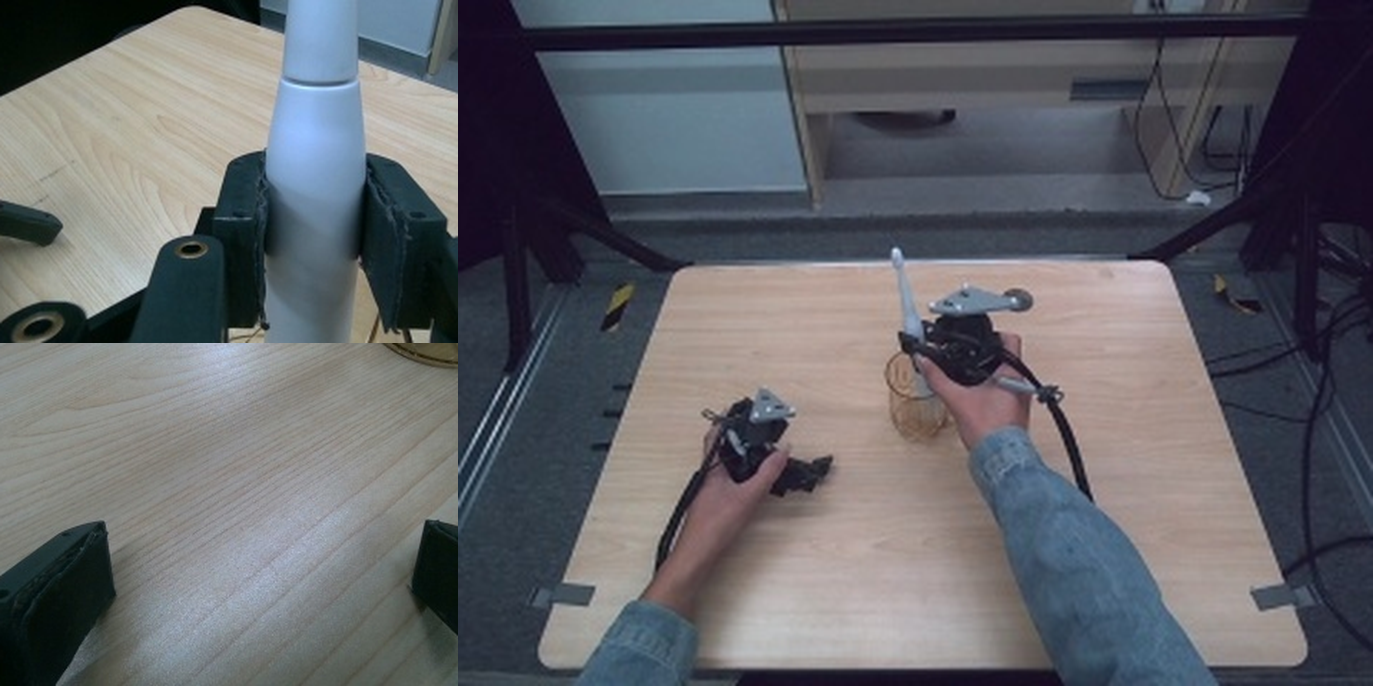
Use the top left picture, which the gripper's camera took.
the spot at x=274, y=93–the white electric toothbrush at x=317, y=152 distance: 29.8 centimetres
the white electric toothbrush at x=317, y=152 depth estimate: 8.2 centimetres
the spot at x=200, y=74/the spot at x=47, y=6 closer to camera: the spot at x=200, y=74
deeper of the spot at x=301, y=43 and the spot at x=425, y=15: the spot at x=425, y=15
